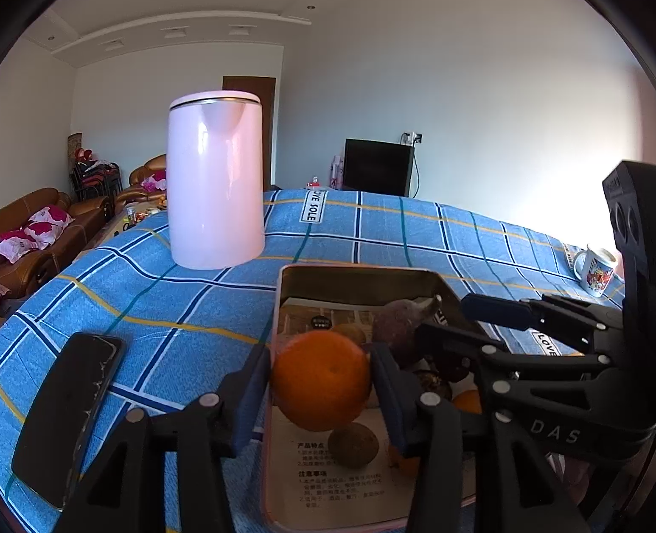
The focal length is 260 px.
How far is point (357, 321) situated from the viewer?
0.23 m

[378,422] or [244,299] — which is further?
[244,299]

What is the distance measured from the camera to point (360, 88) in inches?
77.86

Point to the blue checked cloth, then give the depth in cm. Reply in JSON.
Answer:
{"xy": [157, 317], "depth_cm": 20.3}

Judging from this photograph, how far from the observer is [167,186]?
26.4 cm

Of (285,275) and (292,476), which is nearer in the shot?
(292,476)

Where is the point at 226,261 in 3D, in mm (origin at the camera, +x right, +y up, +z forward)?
(-124, 7, 303)

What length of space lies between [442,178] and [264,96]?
352.6cm

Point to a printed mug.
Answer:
(594, 270)

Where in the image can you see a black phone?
(68, 414)

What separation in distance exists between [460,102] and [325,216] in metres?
1.48

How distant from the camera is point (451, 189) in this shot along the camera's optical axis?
4.830 feet

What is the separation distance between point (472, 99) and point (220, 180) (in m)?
1.61

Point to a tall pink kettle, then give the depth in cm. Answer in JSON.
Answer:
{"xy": [214, 181], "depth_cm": 26.2}

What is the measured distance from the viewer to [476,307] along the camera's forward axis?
0.15m

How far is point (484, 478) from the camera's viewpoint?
45 mm

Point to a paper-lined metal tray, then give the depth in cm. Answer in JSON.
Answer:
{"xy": [352, 279], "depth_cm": 23.6}

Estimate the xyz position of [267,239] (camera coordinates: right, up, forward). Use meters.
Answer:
(-0.094, 0.043, 0.394)

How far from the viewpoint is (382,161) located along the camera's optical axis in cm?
172.9

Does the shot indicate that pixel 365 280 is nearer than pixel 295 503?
No

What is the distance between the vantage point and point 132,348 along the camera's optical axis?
0.539 feet

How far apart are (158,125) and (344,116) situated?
9.219 feet
